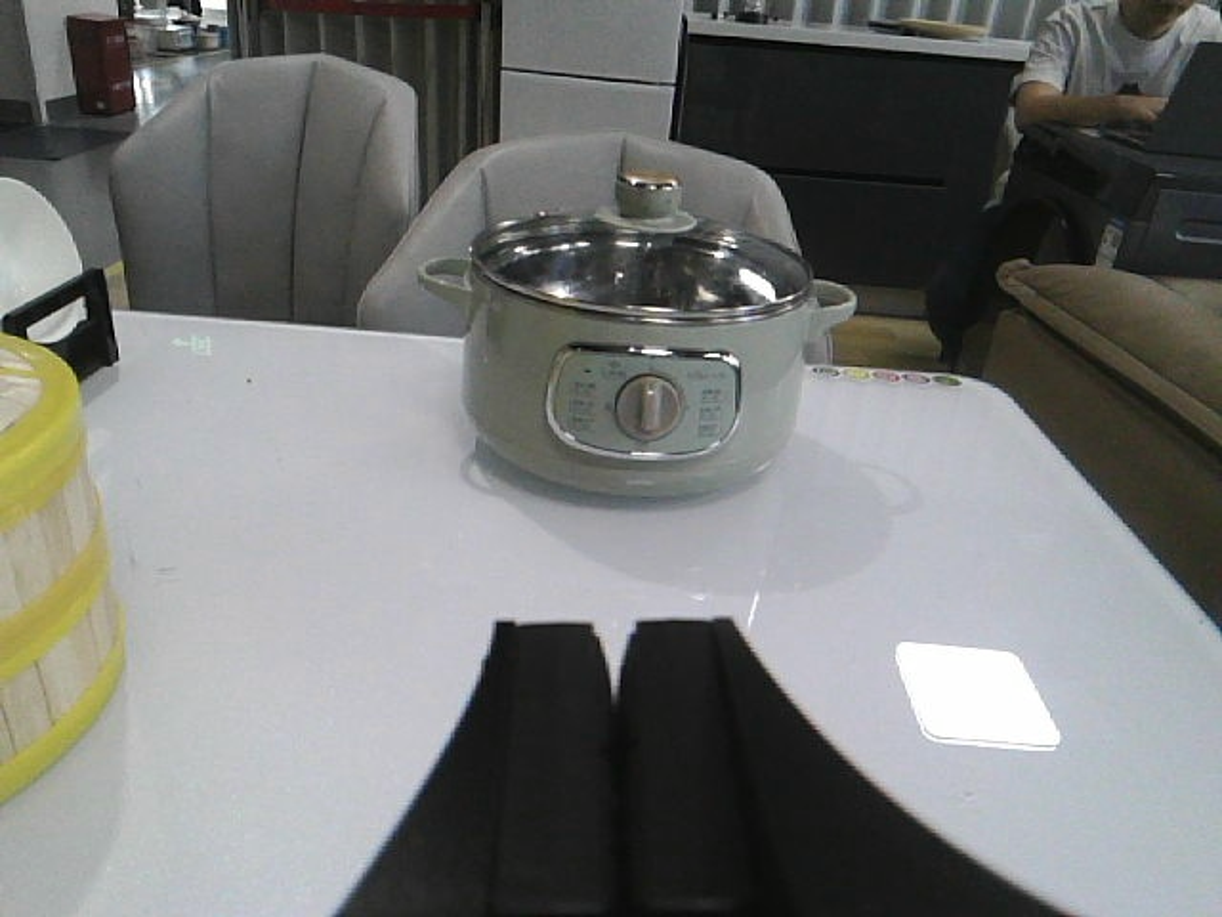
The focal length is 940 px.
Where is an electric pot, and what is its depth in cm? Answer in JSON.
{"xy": [638, 333], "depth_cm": 56.1}
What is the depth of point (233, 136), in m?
1.492
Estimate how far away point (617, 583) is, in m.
0.553
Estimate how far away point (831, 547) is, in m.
0.609
